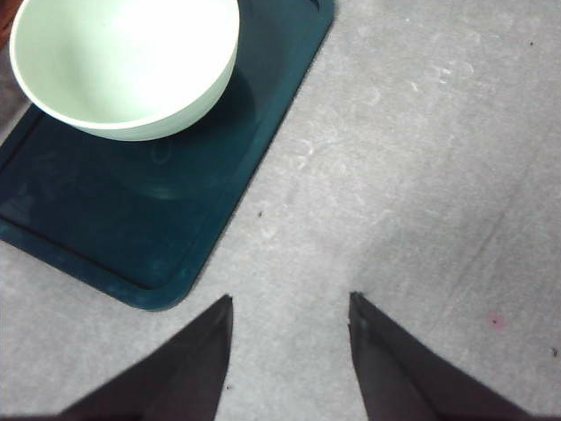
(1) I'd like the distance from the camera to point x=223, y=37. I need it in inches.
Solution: I'd say 10.1in.
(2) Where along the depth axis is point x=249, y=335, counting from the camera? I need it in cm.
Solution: Maybe 24.6cm.
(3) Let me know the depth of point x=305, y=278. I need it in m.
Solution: 0.254m, roughly.
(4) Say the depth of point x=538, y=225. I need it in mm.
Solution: It's 258mm away.
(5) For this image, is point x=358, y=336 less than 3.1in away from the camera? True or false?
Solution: False.
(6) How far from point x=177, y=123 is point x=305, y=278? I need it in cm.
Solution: roughly 12.1cm
